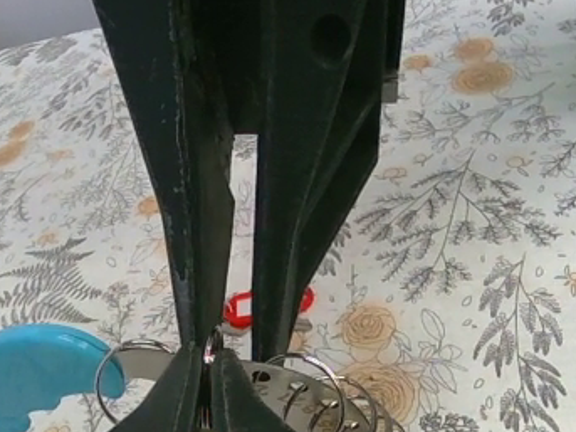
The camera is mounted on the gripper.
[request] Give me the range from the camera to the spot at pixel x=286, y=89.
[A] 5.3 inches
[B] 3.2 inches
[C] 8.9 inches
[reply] A
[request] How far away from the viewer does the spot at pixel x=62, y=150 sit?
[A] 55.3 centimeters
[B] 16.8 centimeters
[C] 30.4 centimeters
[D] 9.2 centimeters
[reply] A
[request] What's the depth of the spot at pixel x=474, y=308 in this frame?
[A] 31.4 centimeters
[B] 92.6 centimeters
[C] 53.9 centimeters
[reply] A
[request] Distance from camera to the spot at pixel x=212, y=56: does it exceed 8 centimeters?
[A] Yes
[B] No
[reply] A
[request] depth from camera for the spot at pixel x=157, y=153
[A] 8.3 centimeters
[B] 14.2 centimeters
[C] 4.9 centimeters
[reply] B
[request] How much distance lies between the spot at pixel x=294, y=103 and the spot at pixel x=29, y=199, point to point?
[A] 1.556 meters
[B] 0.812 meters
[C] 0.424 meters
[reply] C
